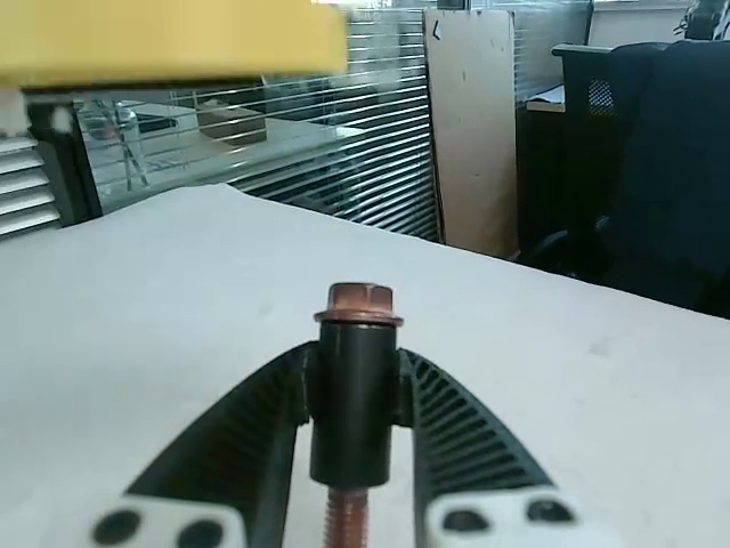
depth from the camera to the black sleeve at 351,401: 5.0 inches
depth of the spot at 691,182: 21.7 inches
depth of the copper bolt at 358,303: 5.1 inches
